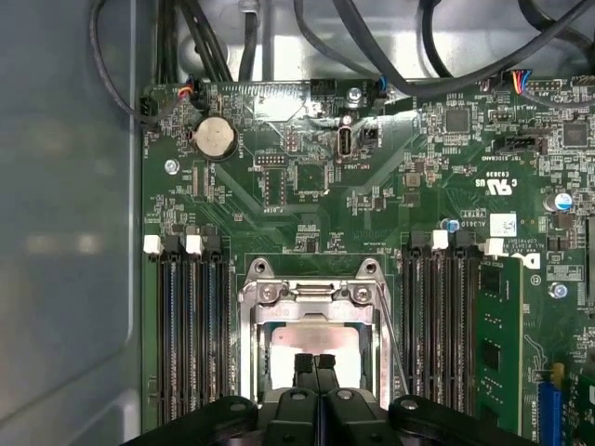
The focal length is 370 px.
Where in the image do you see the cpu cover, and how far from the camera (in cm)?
[249,325], 18.6 cm

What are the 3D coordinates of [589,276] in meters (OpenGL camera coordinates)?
(0.144, -0.024, -0.179)

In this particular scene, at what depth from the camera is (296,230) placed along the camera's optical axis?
18.8cm

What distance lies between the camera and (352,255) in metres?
0.186

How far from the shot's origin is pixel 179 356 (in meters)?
0.188

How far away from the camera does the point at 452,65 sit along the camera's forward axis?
7.75 inches

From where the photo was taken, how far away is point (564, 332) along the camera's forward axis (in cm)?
18.0

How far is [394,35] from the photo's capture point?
200mm

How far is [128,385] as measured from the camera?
18.3 cm

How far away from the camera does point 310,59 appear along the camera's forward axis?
203 mm

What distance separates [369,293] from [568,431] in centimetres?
10.8

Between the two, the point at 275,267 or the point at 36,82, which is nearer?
the point at 36,82

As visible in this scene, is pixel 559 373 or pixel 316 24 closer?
pixel 559 373

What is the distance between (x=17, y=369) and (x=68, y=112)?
3.57 inches

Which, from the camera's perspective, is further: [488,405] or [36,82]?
[488,405]

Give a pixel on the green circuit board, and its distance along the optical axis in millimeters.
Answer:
[307, 186], 188 millimeters

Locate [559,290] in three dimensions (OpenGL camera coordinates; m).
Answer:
(0.130, -0.031, -0.180)

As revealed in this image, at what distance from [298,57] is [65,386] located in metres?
0.189

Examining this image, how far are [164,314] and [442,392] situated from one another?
0.145 m
